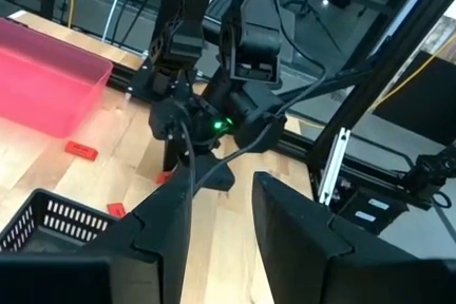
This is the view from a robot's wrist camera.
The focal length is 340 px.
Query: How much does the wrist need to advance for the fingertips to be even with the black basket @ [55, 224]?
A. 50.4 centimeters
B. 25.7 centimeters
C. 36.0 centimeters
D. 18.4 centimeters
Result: B
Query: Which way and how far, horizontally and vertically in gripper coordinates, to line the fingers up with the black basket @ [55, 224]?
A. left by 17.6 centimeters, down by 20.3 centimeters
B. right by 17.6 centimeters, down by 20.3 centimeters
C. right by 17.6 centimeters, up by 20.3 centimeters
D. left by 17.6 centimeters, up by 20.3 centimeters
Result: A
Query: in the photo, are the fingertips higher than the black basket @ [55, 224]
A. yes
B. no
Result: A
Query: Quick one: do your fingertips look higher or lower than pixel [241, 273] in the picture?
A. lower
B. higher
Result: B
